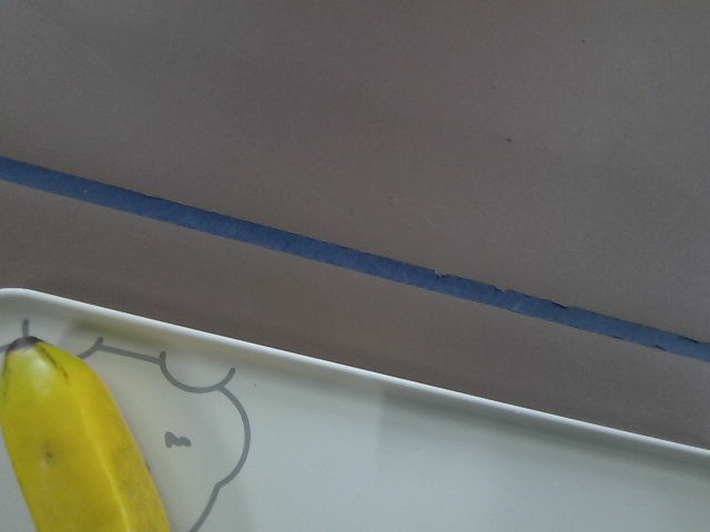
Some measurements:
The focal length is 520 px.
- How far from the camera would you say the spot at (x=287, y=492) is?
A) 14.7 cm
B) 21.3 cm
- B) 21.3 cm
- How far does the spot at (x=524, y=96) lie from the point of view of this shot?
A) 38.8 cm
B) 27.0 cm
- B) 27.0 cm
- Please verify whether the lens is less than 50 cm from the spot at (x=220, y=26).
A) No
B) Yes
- B) Yes
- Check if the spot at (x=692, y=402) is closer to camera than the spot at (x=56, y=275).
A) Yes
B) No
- B) No
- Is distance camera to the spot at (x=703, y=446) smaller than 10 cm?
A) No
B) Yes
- A) No
